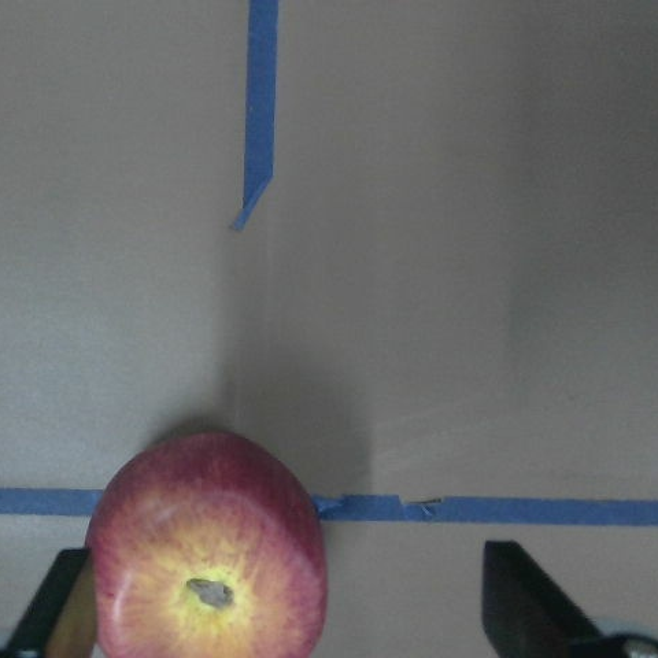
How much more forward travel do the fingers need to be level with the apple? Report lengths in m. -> 0.007 meters
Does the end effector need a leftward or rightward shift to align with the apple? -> left
